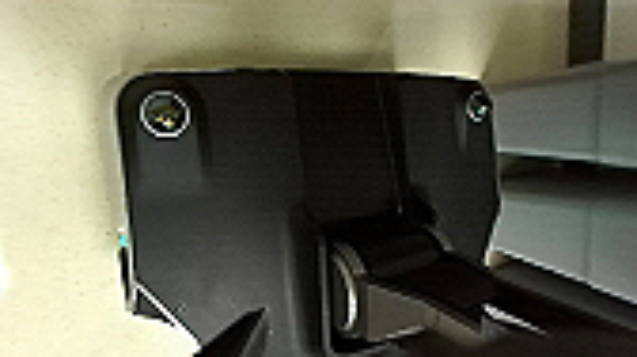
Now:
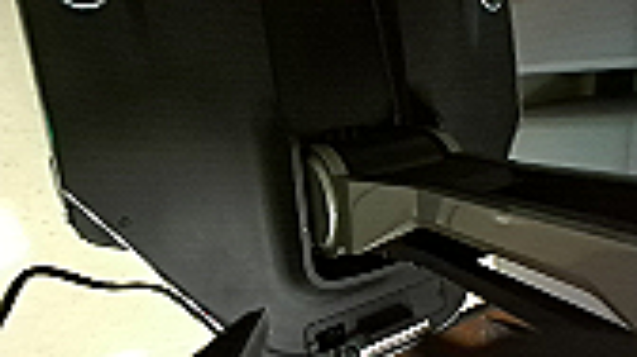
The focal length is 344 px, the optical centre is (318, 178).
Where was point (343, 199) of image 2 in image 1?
[362, 297]
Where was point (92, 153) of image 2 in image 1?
[160, 249]
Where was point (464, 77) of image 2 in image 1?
[453, 175]
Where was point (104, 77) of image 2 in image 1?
[174, 188]
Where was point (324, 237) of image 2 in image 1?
[343, 322]
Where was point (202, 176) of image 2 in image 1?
[245, 267]
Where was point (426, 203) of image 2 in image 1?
[432, 315]
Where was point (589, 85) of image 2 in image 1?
[556, 159]
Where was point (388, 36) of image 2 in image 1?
[394, 142]
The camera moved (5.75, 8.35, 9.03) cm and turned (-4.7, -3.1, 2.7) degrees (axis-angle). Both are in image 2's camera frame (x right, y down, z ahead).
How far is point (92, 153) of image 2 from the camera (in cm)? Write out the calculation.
Match in image 1: (160, 249)
Lens distortion: small
With the camera's turn undone = (160, 249) rotated by (4.7, 3.1, -2.7) degrees = (187, 225)
Shift in x = 187 - 92 = 95 px
Pixels from centre = 187 - 318 = -131 px
Depth = (focal length * move right - pixels from centre * move ahead) / shift = (344 * 5.75 - (-131) * 9.03) / 95 = (1978 - (-1182.93)) / 95 = 3160.93 / 95 = 33.3 cm
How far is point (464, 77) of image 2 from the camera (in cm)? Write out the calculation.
Match in image 1: (453, 175)
Lens distortion: small
With the camera's turn undone = (453, 175) rotated by (4.7, 3.1, -2.7) degrees = (475, 139)
Shift in y = 139 - 77 = 62 px
Pixels from centre = 139 - 178 = -39 px
Depth = (focal length * move down - pixels from centre * move ahead) / shift = (344 * 8.35 - (-39) * 9.03) / 62 = (2872.4 - (-352.17)) / 62 = 3224.57 / 62 = 52.0 cm
